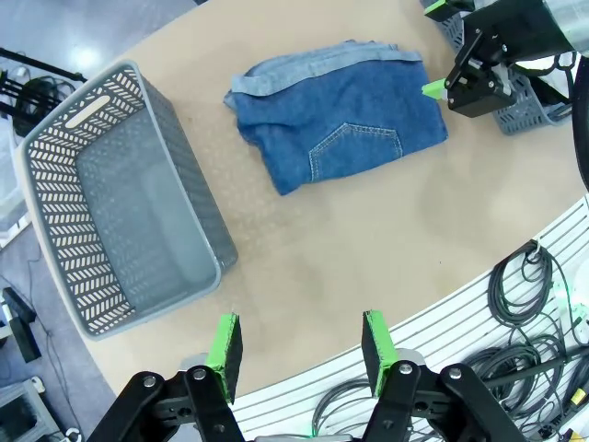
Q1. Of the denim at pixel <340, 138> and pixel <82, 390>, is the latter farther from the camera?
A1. yes

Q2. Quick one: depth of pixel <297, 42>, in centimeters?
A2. roughly 45.2 cm

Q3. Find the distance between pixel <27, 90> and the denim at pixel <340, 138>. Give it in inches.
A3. roughly 77.5 in

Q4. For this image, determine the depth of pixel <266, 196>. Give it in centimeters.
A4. roughly 46.3 cm

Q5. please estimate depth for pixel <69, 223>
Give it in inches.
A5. roughly 16.4 in

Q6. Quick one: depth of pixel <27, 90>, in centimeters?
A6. roughly 136.1 cm

